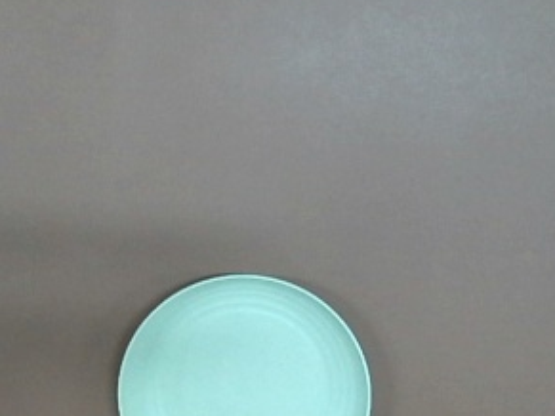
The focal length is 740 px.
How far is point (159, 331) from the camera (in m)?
0.652
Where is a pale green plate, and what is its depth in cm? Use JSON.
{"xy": [243, 384], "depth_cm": 66.5}
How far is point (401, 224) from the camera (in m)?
0.639
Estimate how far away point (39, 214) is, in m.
0.649
